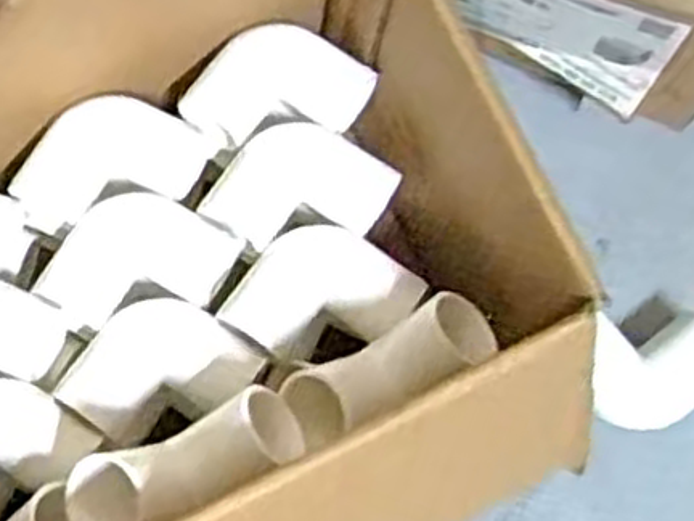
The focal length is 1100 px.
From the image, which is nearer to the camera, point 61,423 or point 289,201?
point 61,423

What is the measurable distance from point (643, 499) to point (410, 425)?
16.6cm

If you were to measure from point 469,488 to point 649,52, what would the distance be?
0.18 metres

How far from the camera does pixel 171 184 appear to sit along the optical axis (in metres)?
0.42

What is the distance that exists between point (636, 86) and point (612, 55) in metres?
0.02

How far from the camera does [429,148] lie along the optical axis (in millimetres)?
400

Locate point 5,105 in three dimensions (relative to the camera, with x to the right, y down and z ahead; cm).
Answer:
(-12.2, -5.5, 38.2)

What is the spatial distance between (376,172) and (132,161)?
9.3cm

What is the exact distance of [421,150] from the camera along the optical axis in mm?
406

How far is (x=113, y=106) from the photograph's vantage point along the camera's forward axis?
1.333 ft

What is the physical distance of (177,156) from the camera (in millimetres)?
413

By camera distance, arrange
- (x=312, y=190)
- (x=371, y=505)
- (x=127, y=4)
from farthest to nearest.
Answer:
(x=312, y=190), (x=127, y=4), (x=371, y=505)

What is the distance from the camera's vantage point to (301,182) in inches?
16.10

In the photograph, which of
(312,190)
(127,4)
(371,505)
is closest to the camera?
(371,505)

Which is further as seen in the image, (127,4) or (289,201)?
(289,201)

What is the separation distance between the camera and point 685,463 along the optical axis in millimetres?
442

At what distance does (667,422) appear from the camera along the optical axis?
43.5 cm

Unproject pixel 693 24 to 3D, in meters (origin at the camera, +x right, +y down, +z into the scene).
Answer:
(0.123, -0.084, 0.397)

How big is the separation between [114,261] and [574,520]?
20.0 centimetres

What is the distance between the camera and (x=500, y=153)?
1.150ft

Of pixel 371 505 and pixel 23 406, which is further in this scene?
pixel 23 406

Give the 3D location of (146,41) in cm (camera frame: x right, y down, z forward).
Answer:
(-7.3, -8.0, 39.2)

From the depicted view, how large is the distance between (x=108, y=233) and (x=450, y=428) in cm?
15.1
